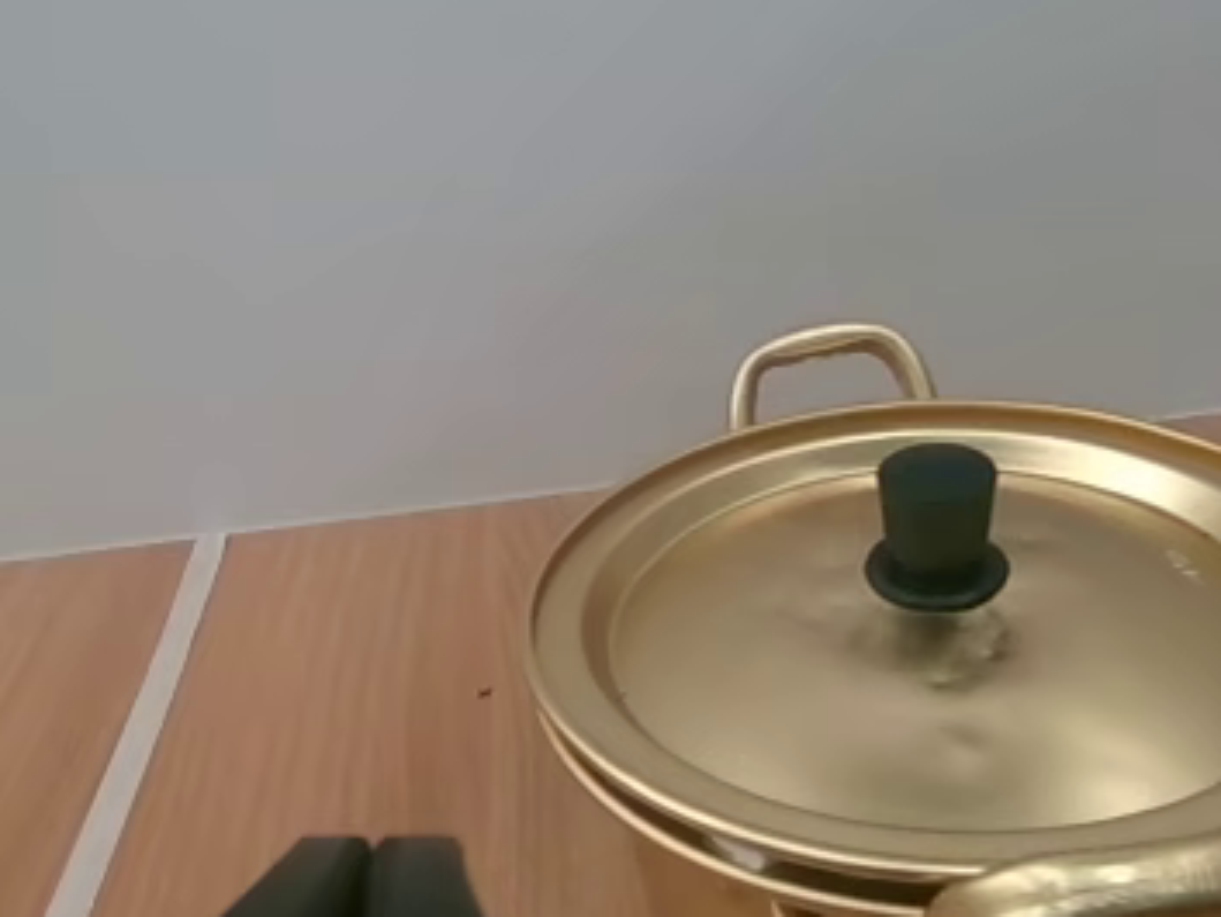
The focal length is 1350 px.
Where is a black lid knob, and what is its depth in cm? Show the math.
Position in the image: (935, 562)
Edges: (937, 444), (937, 610)
Size in pixels = 610 − 444 = 166 px
Real size ≈ 3.3 cm
Distance from the camera = focal length × real size ÷ size in pixels = 1350 × 3.3 ÷ 166 = 26.8 cm
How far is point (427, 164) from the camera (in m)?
0.431
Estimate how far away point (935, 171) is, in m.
0.431
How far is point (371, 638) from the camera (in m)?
0.427
